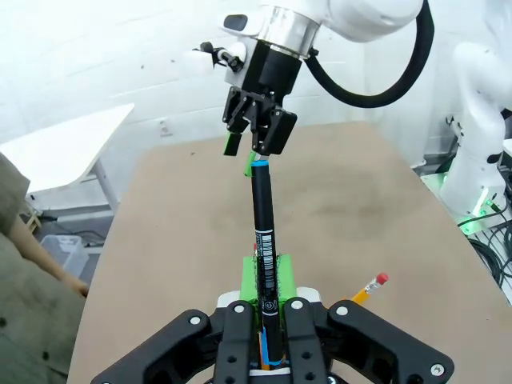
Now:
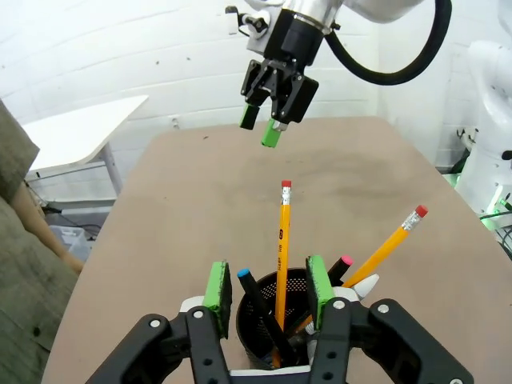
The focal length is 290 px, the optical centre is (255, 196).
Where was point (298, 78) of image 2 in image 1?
[276, 113]
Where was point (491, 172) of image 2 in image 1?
[477, 175]
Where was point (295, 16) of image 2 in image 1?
[271, 46]
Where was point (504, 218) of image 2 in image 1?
[491, 219]
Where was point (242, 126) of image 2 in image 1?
[225, 153]
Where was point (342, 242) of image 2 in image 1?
[325, 263]
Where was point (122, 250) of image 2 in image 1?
[120, 280]
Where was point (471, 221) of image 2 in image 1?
[453, 234]
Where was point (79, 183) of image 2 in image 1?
[72, 190]
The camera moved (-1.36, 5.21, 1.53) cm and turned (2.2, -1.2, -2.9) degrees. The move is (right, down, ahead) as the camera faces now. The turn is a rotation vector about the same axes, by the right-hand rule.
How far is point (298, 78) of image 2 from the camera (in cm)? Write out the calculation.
In image 1: (276, 113)
Lens distortion: too large to triangulate
Estimated depth ≈ 32.1 cm
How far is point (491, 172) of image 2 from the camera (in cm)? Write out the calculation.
In image 1: (477, 175)
Lens distortion: too large to triangulate
Estimated depth ≈ 49.4 cm
